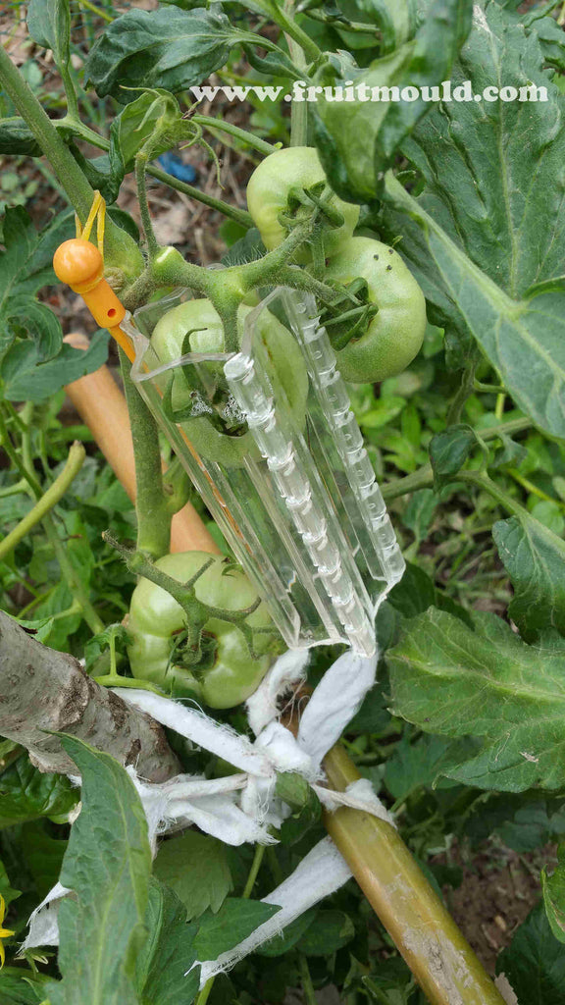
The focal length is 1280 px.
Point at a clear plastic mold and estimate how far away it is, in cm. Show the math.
Location: (281, 468)
Endpoints: (180, 290), (371, 653)
Size in pixels = √((371 − 180)² + (653 − 290)²) = 410 px
Physical size ≈ 16.5 cm
Distance from the camera = focal length × physical size ÷ size in pixels = 1280 × 16.5 ÷ 410 = 51.5 cm
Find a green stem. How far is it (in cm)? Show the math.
Location: (146, 472)
Endpoints: (120, 349), (160, 556)
Size in pixels = √((160 − 120)² + (556 − 349)²) = 211 px
Physical size ≈ 9.3 cm
Distance from the camera = focal length × physical size ÷ size in pixels = 1280 × 9.3 ÷ 211 = 56.4 cm
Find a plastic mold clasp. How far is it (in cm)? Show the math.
Location: (89, 277)
Endpoints: (77, 220), (129, 359)
Size in pixels = √((129 − 77)² + (359 − 220)²) = 148 px
Physical size ≈ 5.4 cm
Distance from the camera = focal length × physical size ÷ size in pixels = 1280 × 5.4 ÷ 148 = 46.7 cm
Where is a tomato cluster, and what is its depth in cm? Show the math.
Location: (226, 441)
Endpoints: (173, 694), (314, 151)
Size in pixels = √((314 − 173)² + (694 − 151)²) = 561 px
Physical size ≈ 21.4 cm
Distance from the camera = focal length × physical size ÷ size in pixels = 1280 × 21.4 ÷ 561 = 48.8 cm
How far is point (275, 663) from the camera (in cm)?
58.0
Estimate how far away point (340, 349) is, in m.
0.497
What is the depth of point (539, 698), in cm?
52.8
